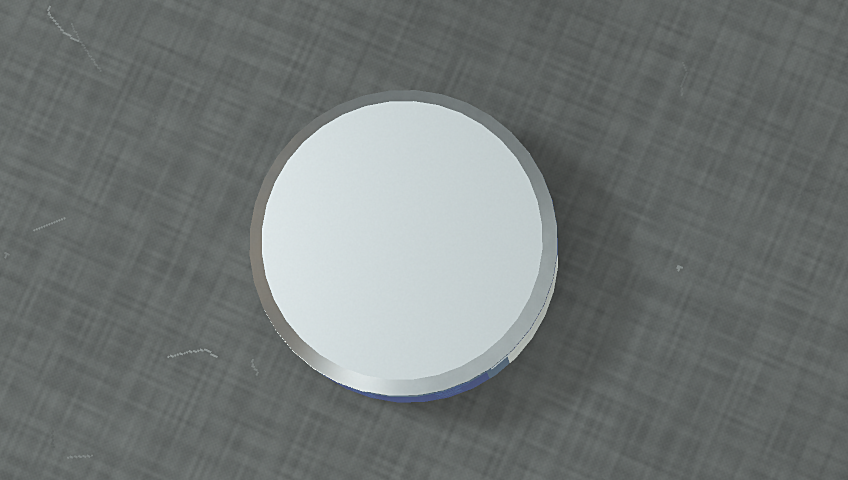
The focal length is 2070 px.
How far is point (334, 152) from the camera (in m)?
0.571
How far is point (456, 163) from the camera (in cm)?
56.8
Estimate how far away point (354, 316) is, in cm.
56.4
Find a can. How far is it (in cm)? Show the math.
Location: (405, 246)
Endpoints: (404, 90), (404, 401)
Size in the image = 401 - 90 = 311 px
Physical size ≈ 8.6 cm
Distance = focal length × physical size / size in the image = 2070 × 8.6 / 311 = 57.2 cm
